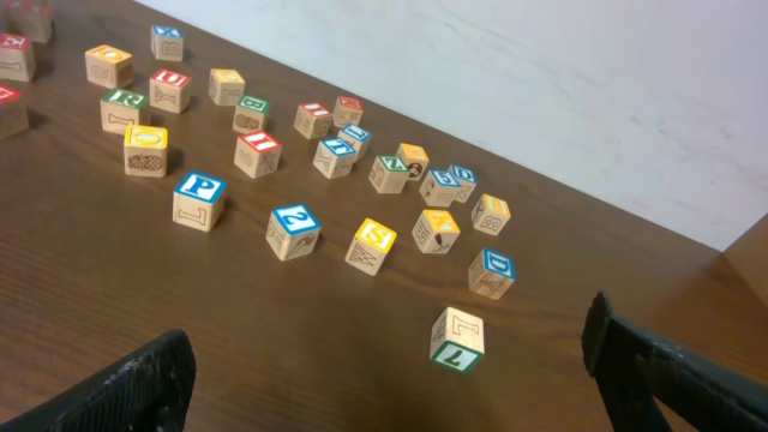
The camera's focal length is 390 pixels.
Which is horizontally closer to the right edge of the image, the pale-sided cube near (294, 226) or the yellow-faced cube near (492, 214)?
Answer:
the yellow-faced cube
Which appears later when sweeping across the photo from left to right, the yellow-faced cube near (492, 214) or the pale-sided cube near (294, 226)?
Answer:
the yellow-faced cube
